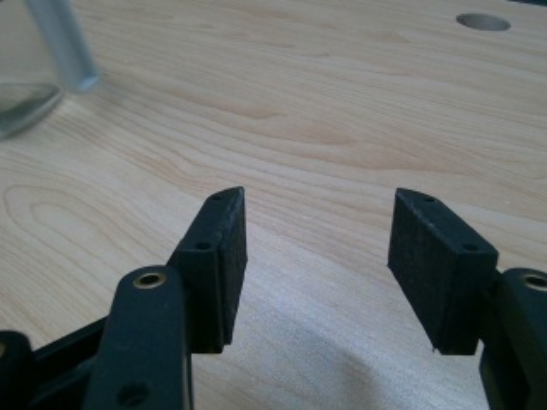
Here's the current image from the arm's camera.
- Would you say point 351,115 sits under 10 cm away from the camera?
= No
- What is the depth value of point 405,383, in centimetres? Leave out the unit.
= 12.0
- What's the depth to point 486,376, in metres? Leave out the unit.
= 0.069
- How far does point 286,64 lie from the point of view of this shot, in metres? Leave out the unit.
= 0.288
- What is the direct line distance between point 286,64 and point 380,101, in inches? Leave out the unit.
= 3.3
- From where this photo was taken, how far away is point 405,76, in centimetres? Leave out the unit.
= 27.2
